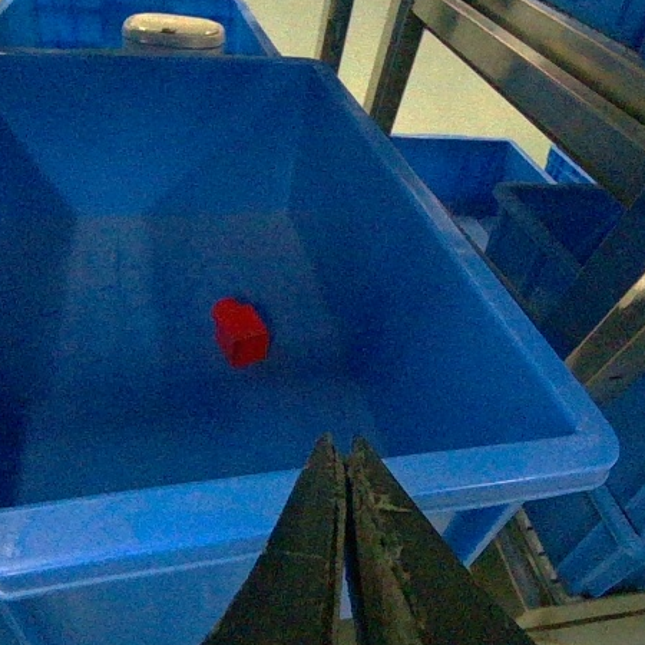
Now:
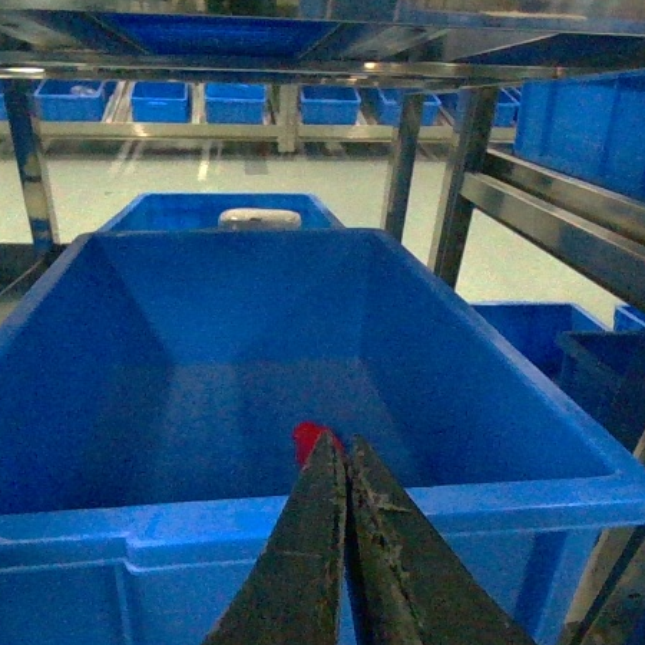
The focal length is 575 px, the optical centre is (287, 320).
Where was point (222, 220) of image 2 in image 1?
[127, 29]
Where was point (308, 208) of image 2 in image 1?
[234, 18]
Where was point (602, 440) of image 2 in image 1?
[566, 384]
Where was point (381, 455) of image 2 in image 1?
[308, 330]
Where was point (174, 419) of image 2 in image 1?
[75, 285]
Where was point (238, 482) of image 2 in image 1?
[151, 363]
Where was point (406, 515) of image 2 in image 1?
on the gripper
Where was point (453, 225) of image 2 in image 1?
[399, 50]
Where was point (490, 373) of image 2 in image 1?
[441, 273]
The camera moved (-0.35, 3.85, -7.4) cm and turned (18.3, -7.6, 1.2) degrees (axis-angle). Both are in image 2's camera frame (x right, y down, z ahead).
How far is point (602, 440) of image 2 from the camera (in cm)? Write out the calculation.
In image 1: (566, 384)
Lens distortion: small
Without the rotation = (566, 384) rotated by (-18.3, 7.6, -1.2) degrees = (705, 590)
Parallax in y = 590 - 440 = 150 px
Pixels from centre = 590 - 320 = 270 px
Depth = (focal length * move down - pixels from centre * move ahead) / parallax = (575 * 3.85 - 270 * (-7.4)) / 150 = (2213.75 - (-1998)) / 150 = 4211.75 / 150 = 28.1 cm
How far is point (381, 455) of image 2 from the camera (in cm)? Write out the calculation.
In image 1: (308, 330)
Lens distortion: small
Without the rotation = (308, 330) rotated by (-18.3, 7.6, -1.2) degrees = (392, 522)
Parallax in y = 522 - 455 = 67 px
Pixels from centre = 522 - 320 = 202 px
Depth = (focal length * move down - pixels from centre * move ahead) / parallax = (575 * 3.85 - 202 * (-7.4)) / 67 = (2213.75 - (-1494.8)) / 67 = 3708.55 / 67 = 55.4 cm
